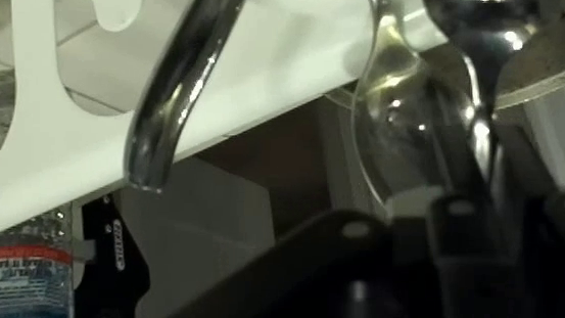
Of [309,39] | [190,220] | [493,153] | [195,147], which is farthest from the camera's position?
[190,220]

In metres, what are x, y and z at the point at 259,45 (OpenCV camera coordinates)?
(-0.007, -0.034, 0.221)

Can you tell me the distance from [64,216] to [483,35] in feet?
0.968

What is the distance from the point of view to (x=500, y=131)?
15.7 cm

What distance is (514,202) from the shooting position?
138 millimetres

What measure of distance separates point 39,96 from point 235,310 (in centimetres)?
19.0

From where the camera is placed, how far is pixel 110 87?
0.424 metres

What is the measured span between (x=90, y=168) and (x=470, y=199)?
15.7 centimetres

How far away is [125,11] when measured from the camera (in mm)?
254

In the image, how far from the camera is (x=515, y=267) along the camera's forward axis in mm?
103

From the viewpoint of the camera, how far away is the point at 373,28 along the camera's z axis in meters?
0.190

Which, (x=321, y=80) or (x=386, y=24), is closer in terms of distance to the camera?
(x=386, y=24)

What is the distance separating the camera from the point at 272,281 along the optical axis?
10.9 cm

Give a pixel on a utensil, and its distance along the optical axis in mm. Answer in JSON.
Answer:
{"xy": [209, 14], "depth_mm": 160}

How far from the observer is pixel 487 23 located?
0.485 feet

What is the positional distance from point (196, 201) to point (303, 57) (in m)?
2.385

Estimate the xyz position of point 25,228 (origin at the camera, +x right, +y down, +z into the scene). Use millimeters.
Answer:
(-119, 31, 367)

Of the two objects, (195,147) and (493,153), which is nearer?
(493,153)
